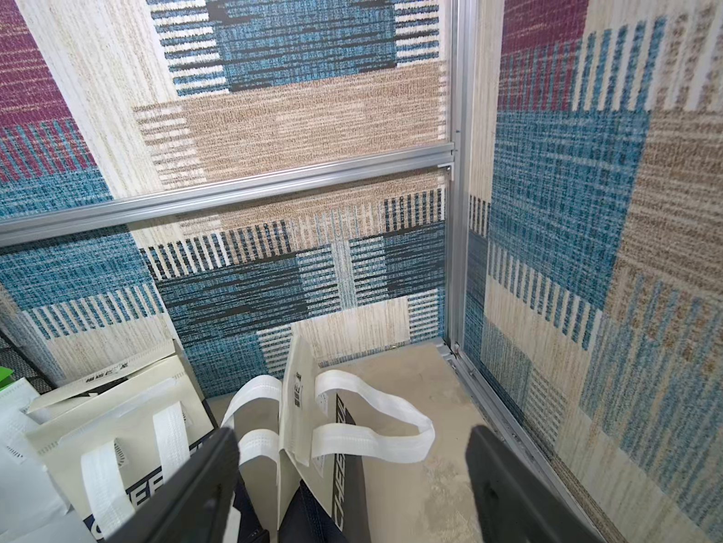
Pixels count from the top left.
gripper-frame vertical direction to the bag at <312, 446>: Down.
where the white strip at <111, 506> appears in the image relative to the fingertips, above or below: Below.
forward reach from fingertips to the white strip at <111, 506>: 3 inches.
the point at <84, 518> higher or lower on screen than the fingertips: Lower.
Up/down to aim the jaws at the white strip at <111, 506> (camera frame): Down.
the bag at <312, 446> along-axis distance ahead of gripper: 4 inches.
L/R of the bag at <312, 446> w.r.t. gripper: Left.
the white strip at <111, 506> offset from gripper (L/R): Left 8 inches.
